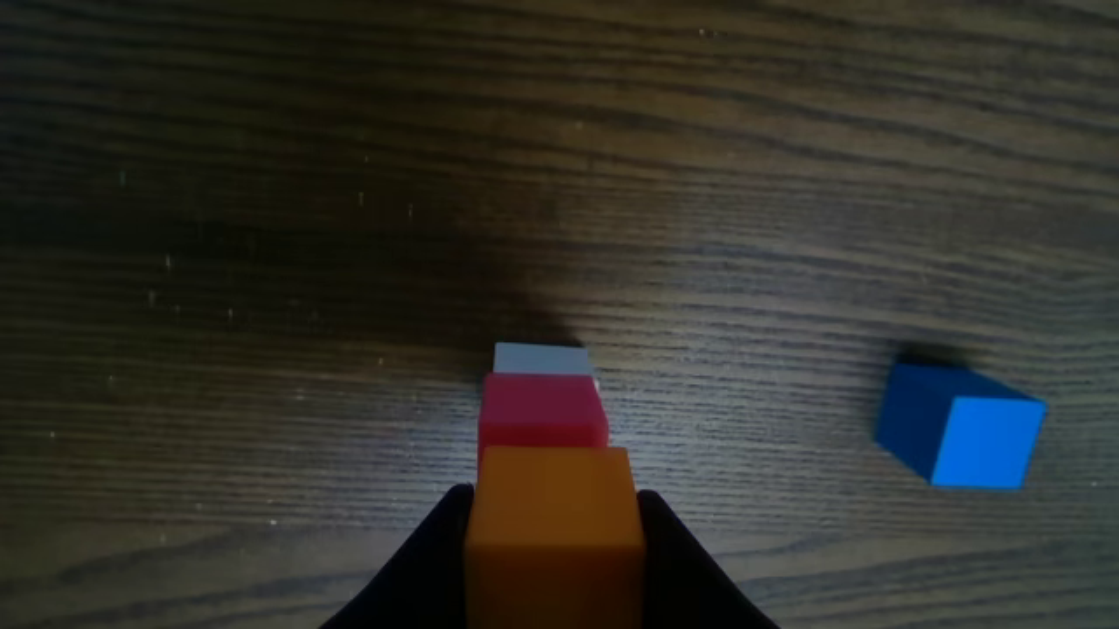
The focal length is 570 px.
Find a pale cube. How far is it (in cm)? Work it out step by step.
Position in the image: (544, 360)
Edge pixels: (493, 357), (588, 360)
Span in pixels = √((588 − 493)² + (360 − 357)²) = 95 px
Actual span ≈ 2.5 cm
Depth = focal length × actual span / span in pixels = 570 × 2.5 / 95 = 15.0 cm
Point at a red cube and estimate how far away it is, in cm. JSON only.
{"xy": [544, 416], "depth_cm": 11.5}
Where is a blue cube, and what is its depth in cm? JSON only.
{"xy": [962, 425], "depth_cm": 14.7}
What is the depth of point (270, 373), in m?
0.159
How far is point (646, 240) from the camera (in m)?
0.156
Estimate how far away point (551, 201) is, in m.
0.152
